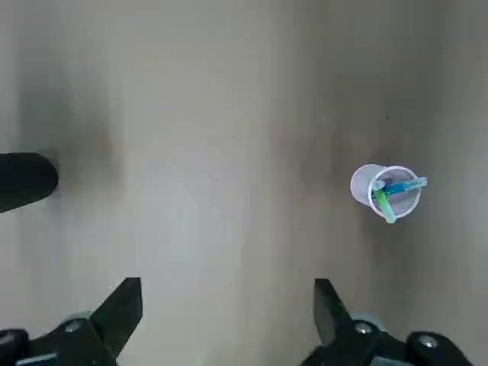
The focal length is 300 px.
Question: To make the centring error on the green pen @ <386, 208> worse, should the camera be rotated right or left?
Answer: left

Question: Suppose the picture were reflected as in a mirror. Where would the green pen @ <386, 208> sit relative to the gripper, left or right?
Answer: left

